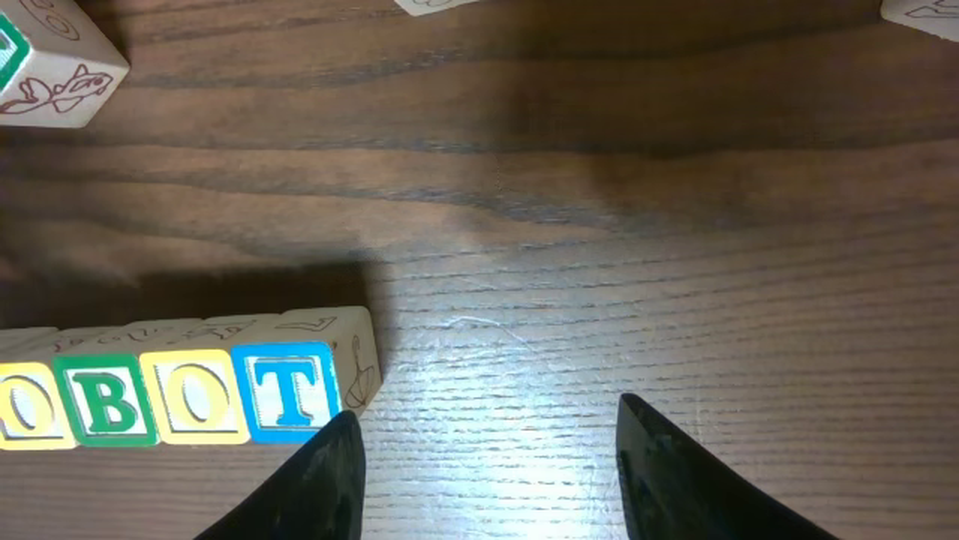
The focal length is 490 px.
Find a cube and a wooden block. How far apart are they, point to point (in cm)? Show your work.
Cube: at (65, 68), depth ≈ 13.2 cm
Wooden block: at (307, 368), depth ≈ 13.0 cm
Gap in the image plane ≈ 10.6 cm
Depth gap = 13.2 − 13.0 = 0.2 cm
Straight-line distance = √(gap in the image plane² + depth gap²) = √(10.6² + 0.2²) = 10.6 cm
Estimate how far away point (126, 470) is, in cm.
18.9
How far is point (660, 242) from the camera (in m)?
0.138
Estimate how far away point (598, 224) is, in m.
0.139
